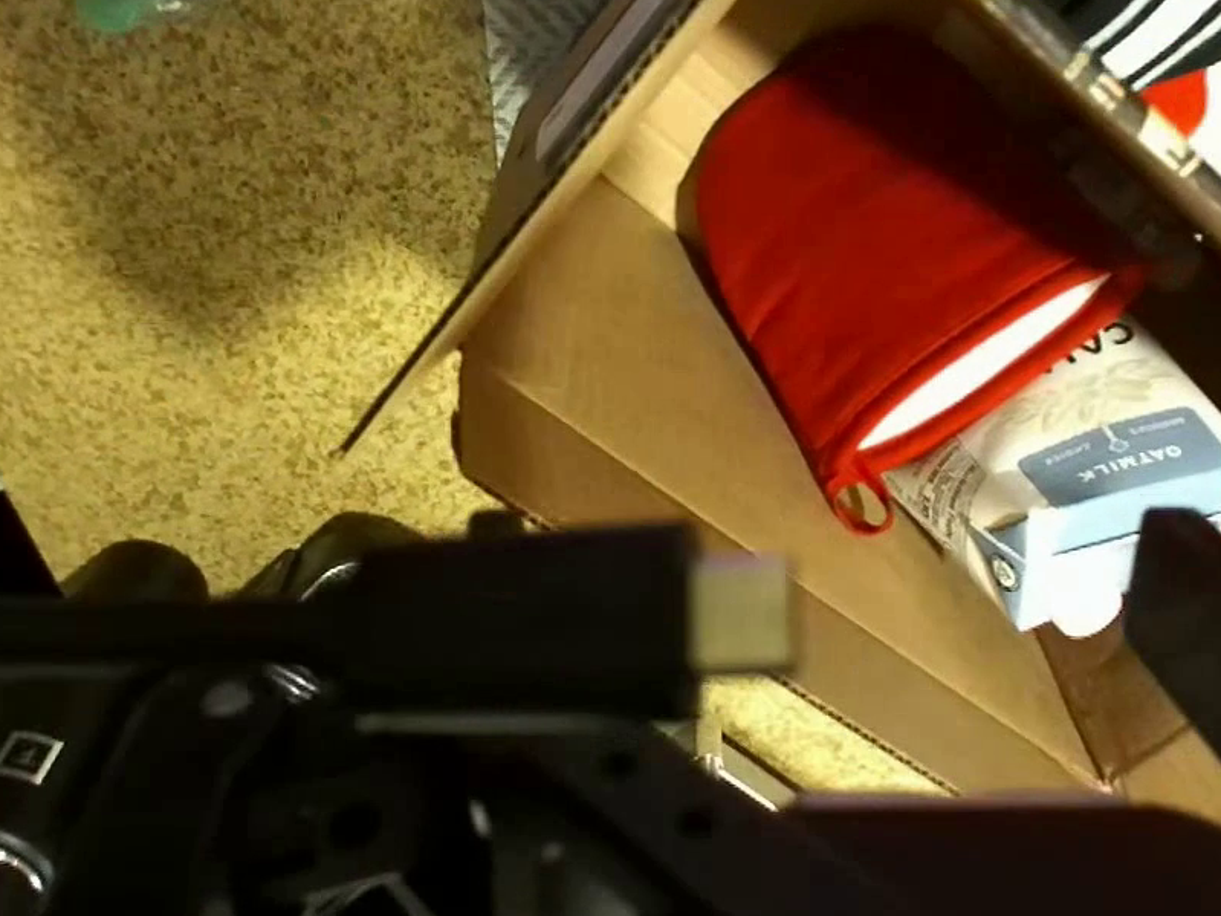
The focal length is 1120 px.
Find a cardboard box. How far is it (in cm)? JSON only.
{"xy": [618, 412], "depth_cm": 38.0}
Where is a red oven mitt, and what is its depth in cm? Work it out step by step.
Location: (923, 269)
Opposite edges: (757, 363), (1016, 128)
Size in pixels = √((1016 − 757)² + (363 − 128)²) = 350 px
Physical size ≈ 14.3 cm
Distance from the camera = focal length × physical size / size in pixels = 1120 × 14.3 / 350 = 45.8 cm
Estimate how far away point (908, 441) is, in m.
0.454
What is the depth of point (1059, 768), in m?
0.434
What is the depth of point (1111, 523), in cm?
41.8
